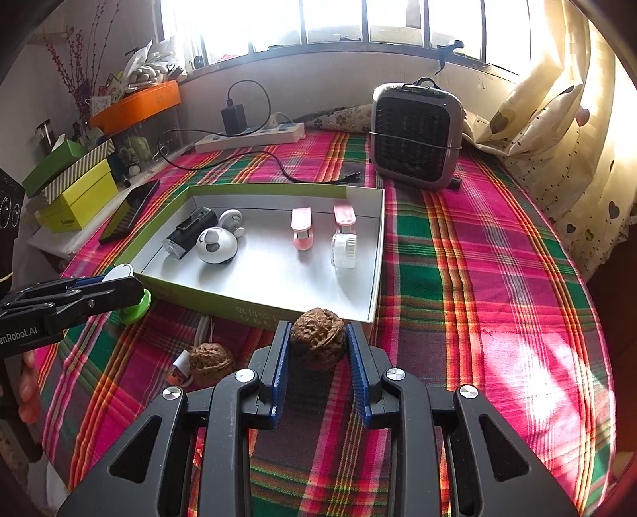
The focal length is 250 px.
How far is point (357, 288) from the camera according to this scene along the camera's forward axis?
189mm

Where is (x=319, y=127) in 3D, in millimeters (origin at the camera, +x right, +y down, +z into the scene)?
(7, -319, 497)

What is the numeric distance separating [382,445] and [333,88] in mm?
618

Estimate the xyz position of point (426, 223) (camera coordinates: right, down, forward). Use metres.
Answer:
(0.118, -0.047, 0.243)

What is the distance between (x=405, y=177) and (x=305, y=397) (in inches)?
10.93

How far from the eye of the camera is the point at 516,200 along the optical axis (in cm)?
27.6

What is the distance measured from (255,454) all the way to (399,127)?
34.3 cm

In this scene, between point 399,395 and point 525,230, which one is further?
point 525,230

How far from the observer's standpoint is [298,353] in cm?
10.5

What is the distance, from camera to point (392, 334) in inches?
6.35

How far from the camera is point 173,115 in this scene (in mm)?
512

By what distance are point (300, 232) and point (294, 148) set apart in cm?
28.9

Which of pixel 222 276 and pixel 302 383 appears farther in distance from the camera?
pixel 222 276

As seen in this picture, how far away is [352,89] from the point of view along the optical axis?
445 millimetres

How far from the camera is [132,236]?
0.282m

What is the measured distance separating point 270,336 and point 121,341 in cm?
14.9

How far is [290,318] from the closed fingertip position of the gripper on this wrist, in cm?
2.4

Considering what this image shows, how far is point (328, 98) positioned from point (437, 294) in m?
0.514

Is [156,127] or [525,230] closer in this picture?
[525,230]

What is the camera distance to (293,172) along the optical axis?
34.4 cm

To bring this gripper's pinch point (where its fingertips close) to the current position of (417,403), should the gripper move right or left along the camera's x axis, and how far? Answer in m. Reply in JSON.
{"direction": "right", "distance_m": 0.030}

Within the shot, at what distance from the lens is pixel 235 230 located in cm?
24.4

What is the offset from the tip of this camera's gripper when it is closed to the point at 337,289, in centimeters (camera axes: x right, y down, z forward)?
(1.6, -1.9, 6.1)

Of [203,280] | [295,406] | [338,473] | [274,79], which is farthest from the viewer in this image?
[274,79]

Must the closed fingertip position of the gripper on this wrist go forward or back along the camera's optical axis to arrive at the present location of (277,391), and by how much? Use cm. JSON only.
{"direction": "back", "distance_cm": 5.5}

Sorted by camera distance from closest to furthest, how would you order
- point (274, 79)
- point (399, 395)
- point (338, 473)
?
point (399, 395) < point (338, 473) < point (274, 79)

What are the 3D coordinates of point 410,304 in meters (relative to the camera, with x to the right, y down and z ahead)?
(0.071, 0.028, 0.176)
